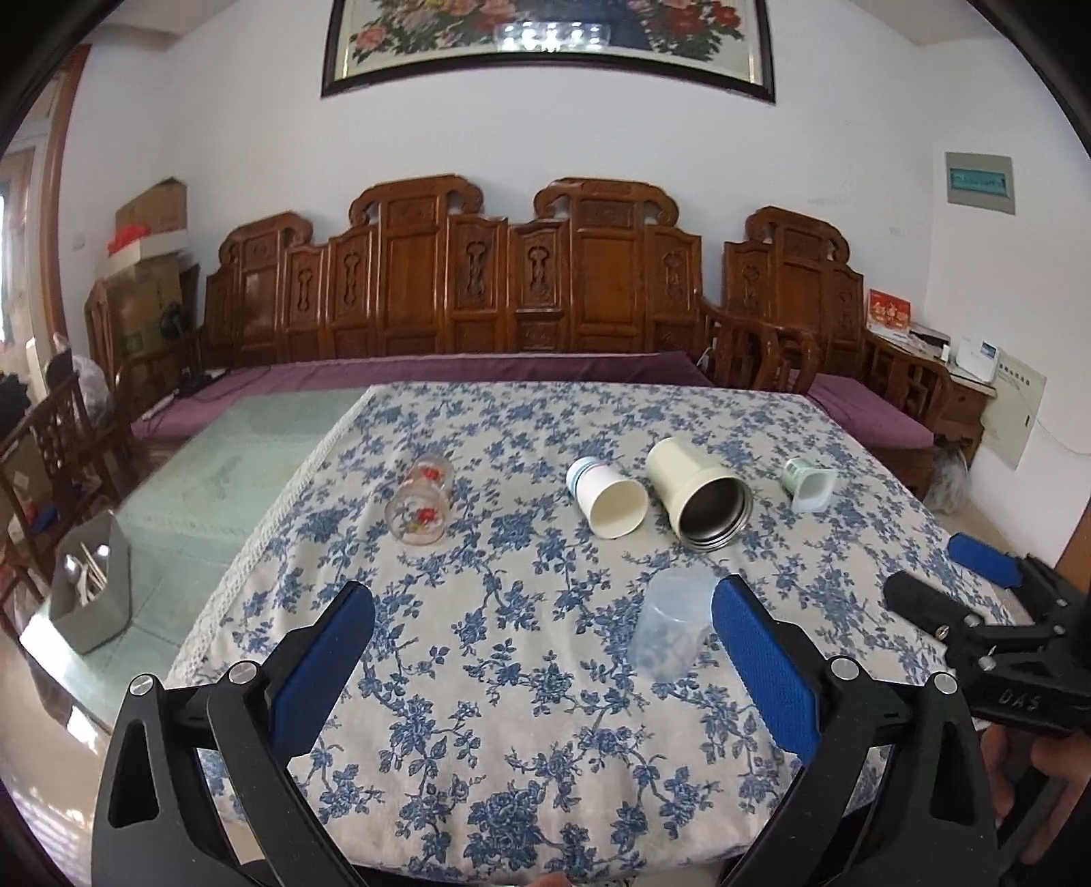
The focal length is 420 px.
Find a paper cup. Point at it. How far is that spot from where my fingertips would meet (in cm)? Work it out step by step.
Where the fingertips would meet: pixel (544, 573), depth ≈ 13.1 cm
Paper cup: pixel (606, 494), depth ≈ 42.6 cm
Forward = object depth - fingertip depth = 42.6 - 13.1 = 29.5 cm
Right of the fingertips ≈ 6.3 cm
Down from the fingertips ≈ -0.3 cm
Distance = √(forward² + right² + down²) = √(29.5² + 6.3² + (-0.3)²) = 30.2 cm
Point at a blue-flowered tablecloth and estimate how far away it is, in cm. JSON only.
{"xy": [517, 682], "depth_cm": 29.5}
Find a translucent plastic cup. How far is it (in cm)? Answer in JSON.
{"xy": [672, 625], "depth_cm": 26.0}
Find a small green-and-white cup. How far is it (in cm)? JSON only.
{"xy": [807, 483], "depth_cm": 47.3}
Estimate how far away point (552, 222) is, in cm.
131.3
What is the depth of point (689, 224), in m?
1.323
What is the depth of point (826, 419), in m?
0.751
